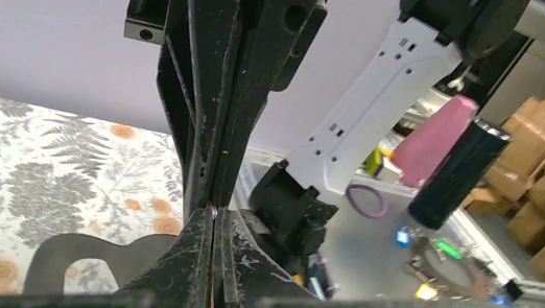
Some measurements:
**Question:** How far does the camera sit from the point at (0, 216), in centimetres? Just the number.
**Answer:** 46.1

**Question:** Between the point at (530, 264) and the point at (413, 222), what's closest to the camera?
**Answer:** point at (413, 222)

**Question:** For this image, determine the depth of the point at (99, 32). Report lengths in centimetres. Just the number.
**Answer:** 65.5

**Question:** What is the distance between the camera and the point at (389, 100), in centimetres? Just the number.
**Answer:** 45.1

